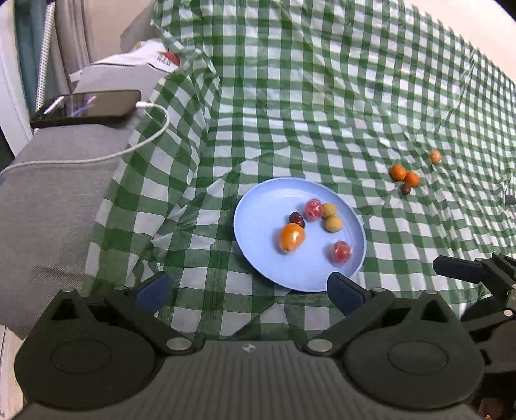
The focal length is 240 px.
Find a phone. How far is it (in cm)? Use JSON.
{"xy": [90, 105], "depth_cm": 23.8}
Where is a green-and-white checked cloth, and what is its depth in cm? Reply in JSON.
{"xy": [322, 96], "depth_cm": 56.6}
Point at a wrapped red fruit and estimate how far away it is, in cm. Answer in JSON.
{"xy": [313, 209], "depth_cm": 35.4}
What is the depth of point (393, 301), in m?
0.081
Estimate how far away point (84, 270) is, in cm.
15.1
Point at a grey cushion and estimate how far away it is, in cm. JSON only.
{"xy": [58, 193], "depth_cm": 17.1}
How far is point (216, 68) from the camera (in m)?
0.531
